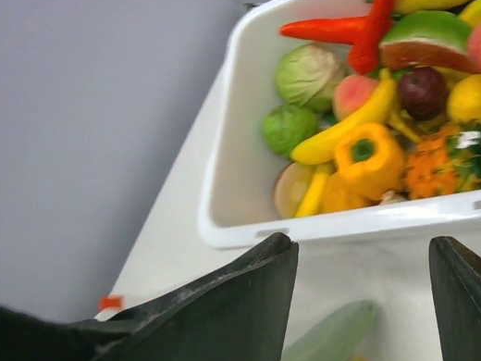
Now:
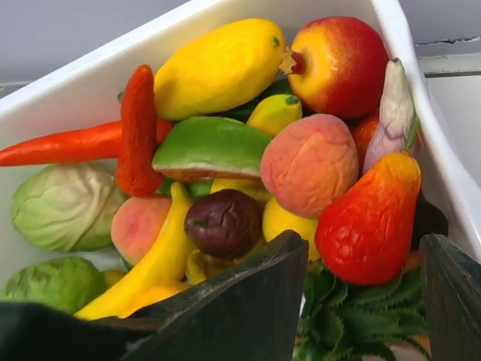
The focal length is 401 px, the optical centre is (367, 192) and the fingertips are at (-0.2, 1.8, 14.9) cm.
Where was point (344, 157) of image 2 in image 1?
out of view
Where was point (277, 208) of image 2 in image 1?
[465, 85]
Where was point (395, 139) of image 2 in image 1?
out of view
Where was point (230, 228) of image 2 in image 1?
[429, 90]
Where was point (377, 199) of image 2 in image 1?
out of view
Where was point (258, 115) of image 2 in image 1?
[469, 10]
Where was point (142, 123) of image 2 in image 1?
[384, 9]
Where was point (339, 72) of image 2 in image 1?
out of view
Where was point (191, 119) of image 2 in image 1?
[417, 12]
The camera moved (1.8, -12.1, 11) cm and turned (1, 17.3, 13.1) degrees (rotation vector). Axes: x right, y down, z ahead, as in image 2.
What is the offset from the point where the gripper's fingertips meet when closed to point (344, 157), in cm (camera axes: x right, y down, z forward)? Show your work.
Same point in image 1: out of view, so can't triangulate
Estimated depth: about 24.7 cm
Right of the camera = (x - centre x) * depth / focal length = (344 - 367) * 24.7 / 401 = -1.4 cm
Down from the camera = (y - centre y) * depth / focal length = (157 - 192) * 24.7 / 401 = -2.2 cm
From the fingertips = (right, down, depth) - fingertips = (-1.4, -2.2, 24.7) - (-0.2, 1.8, 14.9) = (-1.2, -4.0, 9.8) cm
Between the fingers? no
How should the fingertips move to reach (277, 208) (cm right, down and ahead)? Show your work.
Same point in image 1: (465, 85)
Lens distortion: small
Corrected for the turn = (465, 85) rotated by (-1, -17.3, -13.1) degrees = (318, 89)
Shift in y = 89 - 208 = -119 px
Pixels from centre = 89 - 192 = -103 px
Depth = (focal length * move down - pixels from centre * move ahead) / shift = (401 * (-12.1) - (-103) * 11) / (-119) = (-4852.1 - (-1133)) / (-119) = -3719.1 / (-119) = 31.3 cm
Right of the camera = (x - centre x) * depth / focal length = (277 - 367) * 31.3 / 401 = -7.0 cm
Down from the camera = (y - centre y) * depth / focal length = (208 - 192) * 31.3 / 401 = 1.2 cm
From the fingertips = (right, down, depth) - fingertips = (-7.0, 1.2, 31.3) - (-0.2, 1.8, 14.9) = (-6.8, -0.6, 16.4) cm
Between the fingers? no
